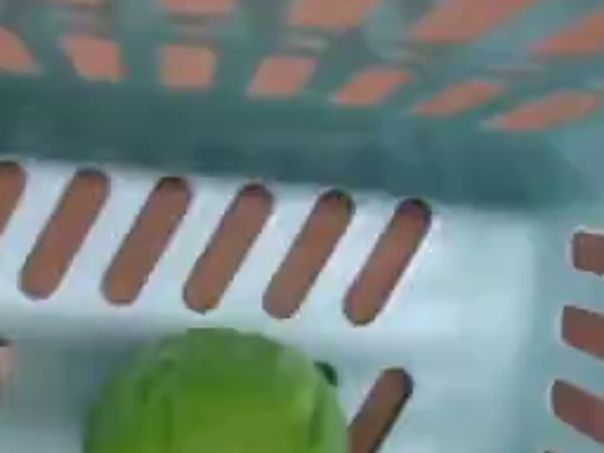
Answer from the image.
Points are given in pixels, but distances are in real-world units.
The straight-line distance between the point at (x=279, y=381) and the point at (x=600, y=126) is 88 mm.
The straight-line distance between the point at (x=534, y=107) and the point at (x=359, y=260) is 71 mm.
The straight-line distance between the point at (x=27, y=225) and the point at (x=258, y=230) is 61 mm.
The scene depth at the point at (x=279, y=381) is 199 mm.
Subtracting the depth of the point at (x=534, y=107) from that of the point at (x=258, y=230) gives 49 mm.
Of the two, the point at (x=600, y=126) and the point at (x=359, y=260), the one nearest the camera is the point at (x=600, y=126).
